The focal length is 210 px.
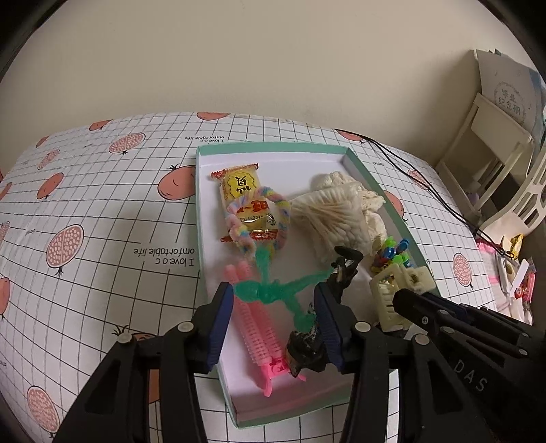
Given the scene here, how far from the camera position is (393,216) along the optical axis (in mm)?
232

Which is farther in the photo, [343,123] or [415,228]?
[343,123]

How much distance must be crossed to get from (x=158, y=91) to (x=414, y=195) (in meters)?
0.576

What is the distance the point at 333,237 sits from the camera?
0.175 metres

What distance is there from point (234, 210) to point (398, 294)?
14.9 cm

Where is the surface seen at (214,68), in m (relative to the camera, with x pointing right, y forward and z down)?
(-0.120, 0.321, -0.345)

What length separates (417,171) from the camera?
357mm

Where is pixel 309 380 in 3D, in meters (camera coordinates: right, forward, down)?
(0.031, 0.137, 0.118)

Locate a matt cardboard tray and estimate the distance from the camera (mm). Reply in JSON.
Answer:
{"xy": [358, 164], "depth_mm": 280}

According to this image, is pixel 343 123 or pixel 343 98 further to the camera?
pixel 343 123

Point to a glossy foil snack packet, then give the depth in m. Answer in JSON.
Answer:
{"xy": [239, 191], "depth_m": 0.204}

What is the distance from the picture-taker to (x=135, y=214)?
202 millimetres

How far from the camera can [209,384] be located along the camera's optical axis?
126 millimetres

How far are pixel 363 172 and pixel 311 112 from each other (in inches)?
9.40

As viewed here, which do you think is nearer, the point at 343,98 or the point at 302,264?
the point at 302,264

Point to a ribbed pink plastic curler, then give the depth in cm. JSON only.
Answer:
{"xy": [256, 327], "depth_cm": 13.8}

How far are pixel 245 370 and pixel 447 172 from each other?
0.664 metres

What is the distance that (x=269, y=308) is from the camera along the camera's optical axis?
168 millimetres

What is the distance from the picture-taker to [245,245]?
0.165m

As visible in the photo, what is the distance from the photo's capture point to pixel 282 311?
6.62 inches
